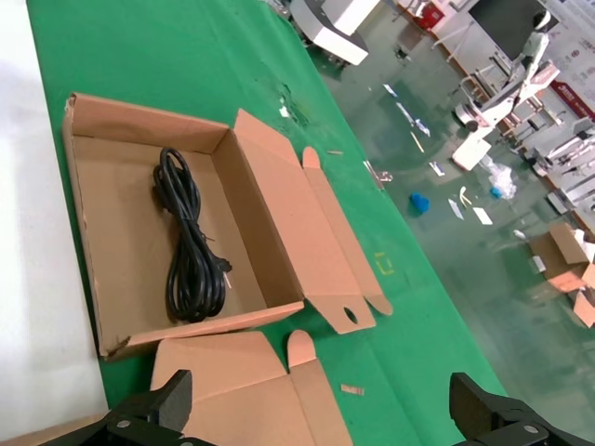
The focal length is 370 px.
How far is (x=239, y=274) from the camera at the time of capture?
40.9cm

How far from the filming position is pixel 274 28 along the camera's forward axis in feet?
2.887

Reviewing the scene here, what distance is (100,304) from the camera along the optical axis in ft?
0.954

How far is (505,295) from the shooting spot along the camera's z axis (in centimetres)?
286.9

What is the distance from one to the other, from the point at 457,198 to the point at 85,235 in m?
3.535

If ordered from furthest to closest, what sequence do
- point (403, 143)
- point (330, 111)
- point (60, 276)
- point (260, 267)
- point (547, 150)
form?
point (547, 150), point (403, 143), point (330, 111), point (260, 267), point (60, 276)

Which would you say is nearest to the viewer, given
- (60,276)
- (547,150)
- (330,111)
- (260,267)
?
(60,276)

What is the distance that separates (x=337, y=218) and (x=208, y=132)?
0.248m

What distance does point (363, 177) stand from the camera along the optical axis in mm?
729

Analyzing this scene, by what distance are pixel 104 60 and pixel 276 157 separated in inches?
9.84

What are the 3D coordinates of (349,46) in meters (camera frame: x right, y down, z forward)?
(0.405, -1.459, 2.959)

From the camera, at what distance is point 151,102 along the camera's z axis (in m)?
0.467

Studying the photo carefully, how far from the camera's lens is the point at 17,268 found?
0.271 meters

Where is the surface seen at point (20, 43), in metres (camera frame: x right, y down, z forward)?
(-0.300, -0.196, 0.388)

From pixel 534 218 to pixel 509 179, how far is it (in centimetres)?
60.7

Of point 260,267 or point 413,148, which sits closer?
point 260,267

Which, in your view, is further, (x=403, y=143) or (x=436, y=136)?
(x=436, y=136)

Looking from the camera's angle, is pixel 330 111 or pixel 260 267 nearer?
pixel 260 267

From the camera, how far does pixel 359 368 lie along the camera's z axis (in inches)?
17.42

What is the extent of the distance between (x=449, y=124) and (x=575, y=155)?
2388mm

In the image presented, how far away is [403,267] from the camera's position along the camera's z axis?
2.091 ft

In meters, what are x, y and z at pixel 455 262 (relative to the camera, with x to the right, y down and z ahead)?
(1.121, 0.267, 2.617)

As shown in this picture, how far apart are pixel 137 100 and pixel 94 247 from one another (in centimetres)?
22.3
